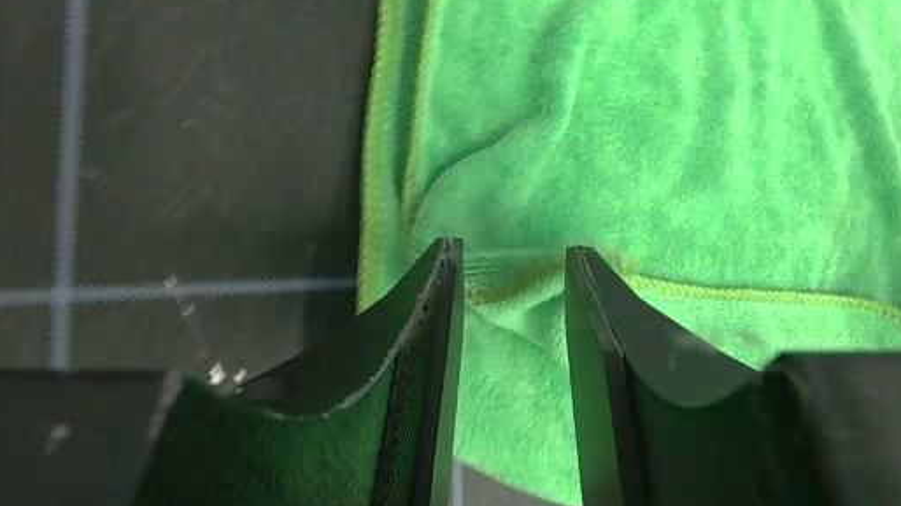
How far to go forward till I'm level with the green towel @ (665, 27)? Round it. Say it as you would aloud.
Answer:
thirteen centimetres
Find the left/right offset of the green towel @ (665, 27) relative to the tips of the gripper. Round it. Say it as you would aloud.
Answer:
right six centimetres
